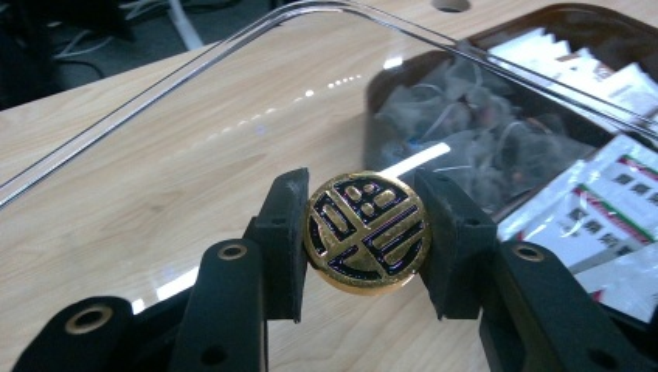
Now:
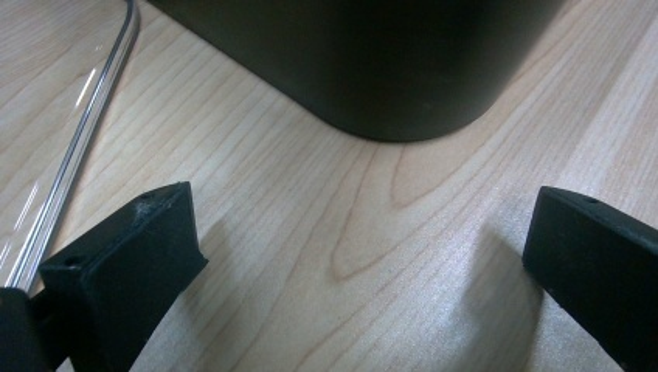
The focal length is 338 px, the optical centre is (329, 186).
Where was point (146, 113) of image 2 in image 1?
[442, 352]
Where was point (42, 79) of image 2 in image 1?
[378, 303]
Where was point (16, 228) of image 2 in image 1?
out of view
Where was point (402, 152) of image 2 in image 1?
out of view
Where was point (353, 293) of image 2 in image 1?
out of view
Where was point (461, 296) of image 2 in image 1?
out of view
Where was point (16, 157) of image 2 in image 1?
[369, 360]
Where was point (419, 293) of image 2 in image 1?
out of view
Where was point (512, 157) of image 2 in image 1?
out of view
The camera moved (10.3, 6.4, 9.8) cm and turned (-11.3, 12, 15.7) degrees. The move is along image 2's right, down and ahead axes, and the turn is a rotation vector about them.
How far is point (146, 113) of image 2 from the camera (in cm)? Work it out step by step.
Same point in image 1: (442, 352)
Lens distortion: small
Corrected for the turn = (442, 352) rotated by (11.3, -12, -15.7) degrees = (391, 247)
Disparity in x = 391 - 146 = 245 px
Pixels from centre = 391 - 329 = 62 px
Depth = (focal length * move right - pixels from centre * move ahead) / disparity = (338 * 10.3 - 62 * 9.8) / 245 = (3481.4 - 607.6) / 245 = 2873.8 / 245 = 11.7 cm
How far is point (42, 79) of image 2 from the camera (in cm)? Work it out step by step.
Same point in image 1: (378, 303)
Lens distortion: small
Corrected for the turn = (378, 303) rotated by (11.3, -12, -15.7) degrees = (326, 225)
Disparity in x = 326 - 42 = 284 px
Pixels from centre = 326 - 329 = -3 px
Depth = (focal length * move right - pixels from centre * move ahead) / disparity = (338 * 10.3 - (-3) * 9.8) / 284 = (3481.4 - (-29.4)) / 284 = 3510.8 / 284 = 12.4 cm
